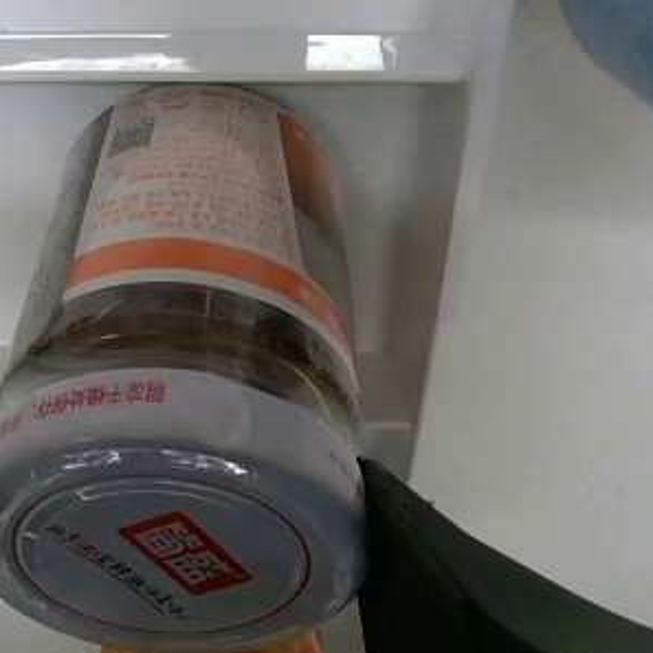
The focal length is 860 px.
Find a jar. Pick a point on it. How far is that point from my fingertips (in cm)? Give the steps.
Where the fingertips would meet: pixel (170, 478), depth: about 14.9 cm
Jar: pixel (165, 502), depth: about 11.4 cm
Forward = object depth - fingertip depth = 11.4 - 14.9 = -3.5 cm
Right of the fingertips: about 0.1 cm
Down from the fingertips: about -0.1 cm
Total distance = sqrt(forward^2 + right^2 + down^2) = sqrt((-3.5)^2 + 0.1^2 + (-0.1)^2) = 3.5 cm
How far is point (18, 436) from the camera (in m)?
0.12
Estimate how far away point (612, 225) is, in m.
0.21
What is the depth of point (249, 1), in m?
0.18
